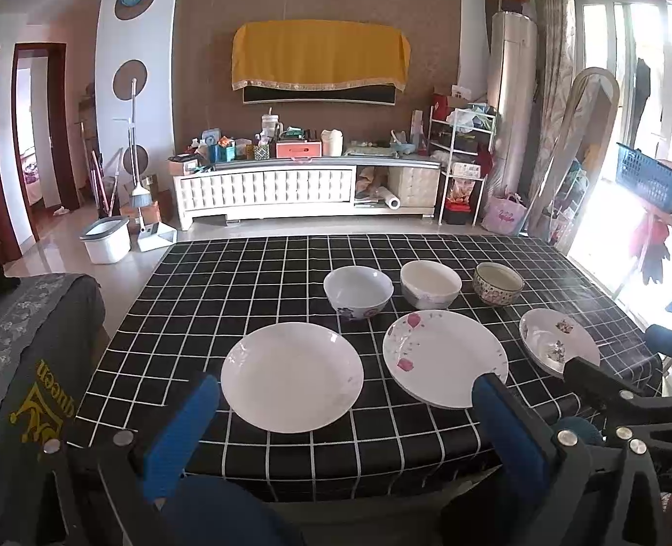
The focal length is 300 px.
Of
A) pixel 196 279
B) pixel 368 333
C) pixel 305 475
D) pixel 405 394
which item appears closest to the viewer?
pixel 305 475

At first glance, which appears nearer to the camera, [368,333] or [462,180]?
[368,333]

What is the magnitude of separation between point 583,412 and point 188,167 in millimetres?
2018

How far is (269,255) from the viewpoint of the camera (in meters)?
0.668

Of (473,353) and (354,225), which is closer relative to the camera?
(473,353)

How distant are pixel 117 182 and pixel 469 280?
7.626ft

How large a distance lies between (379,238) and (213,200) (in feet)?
4.592

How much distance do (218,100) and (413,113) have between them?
4.612 feet

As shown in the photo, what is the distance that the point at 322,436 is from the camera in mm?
311

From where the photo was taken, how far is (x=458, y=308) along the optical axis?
1.726ft

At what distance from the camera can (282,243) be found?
722 mm

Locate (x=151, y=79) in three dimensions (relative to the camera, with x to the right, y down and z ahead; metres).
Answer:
(-1.336, -1.407, 1.500)

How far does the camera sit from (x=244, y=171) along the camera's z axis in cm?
169.5

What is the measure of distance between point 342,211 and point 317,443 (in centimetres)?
176.7

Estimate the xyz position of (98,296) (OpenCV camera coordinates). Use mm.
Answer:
(-667, 57, 640)

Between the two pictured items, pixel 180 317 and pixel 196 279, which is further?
pixel 196 279

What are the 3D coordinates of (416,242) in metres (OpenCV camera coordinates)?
(0.207, -0.080, 0.755)

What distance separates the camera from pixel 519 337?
1.487 feet

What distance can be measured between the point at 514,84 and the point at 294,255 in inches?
81.21

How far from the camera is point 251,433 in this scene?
308 mm

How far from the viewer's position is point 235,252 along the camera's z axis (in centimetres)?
68.0

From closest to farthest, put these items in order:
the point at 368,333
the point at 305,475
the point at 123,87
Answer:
1. the point at 305,475
2. the point at 368,333
3. the point at 123,87

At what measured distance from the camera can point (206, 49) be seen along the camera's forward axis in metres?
1.497
